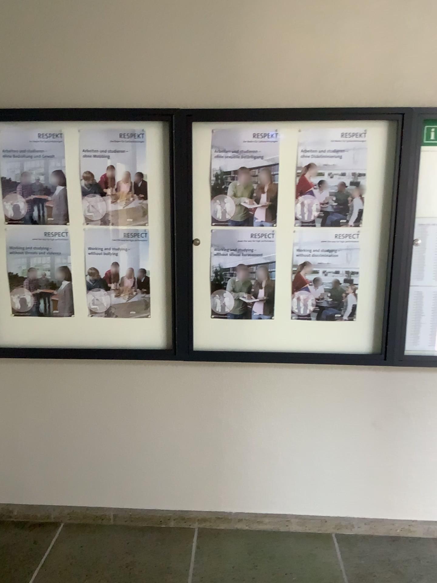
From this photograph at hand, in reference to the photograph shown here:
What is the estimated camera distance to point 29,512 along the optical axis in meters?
2.46

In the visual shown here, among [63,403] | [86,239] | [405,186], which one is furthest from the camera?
[63,403]

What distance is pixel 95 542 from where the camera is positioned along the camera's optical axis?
2.30 meters

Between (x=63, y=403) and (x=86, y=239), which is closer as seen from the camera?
(x=86, y=239)

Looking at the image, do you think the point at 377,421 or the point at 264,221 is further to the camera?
the point at 377,421

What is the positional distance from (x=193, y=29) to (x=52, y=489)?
229cm

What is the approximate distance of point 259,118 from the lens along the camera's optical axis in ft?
6.77

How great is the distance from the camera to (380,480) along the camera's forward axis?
2.38 metres

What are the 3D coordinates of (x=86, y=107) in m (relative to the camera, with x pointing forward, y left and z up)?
(2.12, 0.58, 0.78)

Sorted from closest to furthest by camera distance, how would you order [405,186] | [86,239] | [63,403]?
[405,186] < [86,239] < [63,403]

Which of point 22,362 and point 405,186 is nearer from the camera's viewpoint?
point 405,186

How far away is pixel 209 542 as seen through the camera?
2303 mm

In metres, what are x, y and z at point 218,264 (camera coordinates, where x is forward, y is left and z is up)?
(2.22, 0.00, 0.10)

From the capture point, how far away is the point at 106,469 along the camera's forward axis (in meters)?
2.43

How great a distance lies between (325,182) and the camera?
7.01 ft

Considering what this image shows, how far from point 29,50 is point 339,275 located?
66.4 inches

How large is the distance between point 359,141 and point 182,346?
122 centimetres

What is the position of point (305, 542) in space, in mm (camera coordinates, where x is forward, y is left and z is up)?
(2305, -417, -1224)

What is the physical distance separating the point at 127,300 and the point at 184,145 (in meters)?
0.75

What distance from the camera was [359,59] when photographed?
80.3 inches

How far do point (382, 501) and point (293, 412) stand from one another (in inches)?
25.4

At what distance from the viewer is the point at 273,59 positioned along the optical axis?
205 cm

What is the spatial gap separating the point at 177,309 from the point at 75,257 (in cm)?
53
